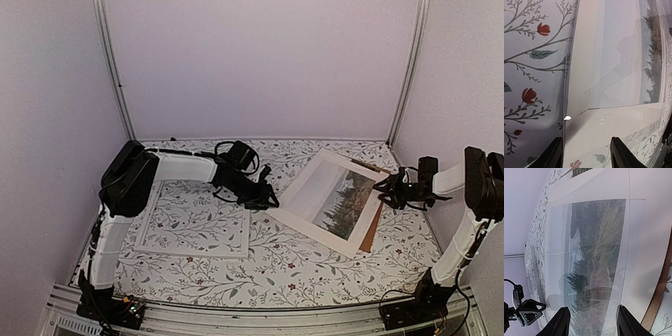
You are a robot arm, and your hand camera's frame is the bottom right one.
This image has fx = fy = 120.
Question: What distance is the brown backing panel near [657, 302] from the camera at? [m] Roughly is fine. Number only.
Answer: 0.09

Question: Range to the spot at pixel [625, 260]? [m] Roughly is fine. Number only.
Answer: 0.11

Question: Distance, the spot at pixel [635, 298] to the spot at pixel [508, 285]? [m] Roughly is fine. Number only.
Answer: 1.03

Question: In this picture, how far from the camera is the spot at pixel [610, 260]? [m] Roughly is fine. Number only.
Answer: 0.13

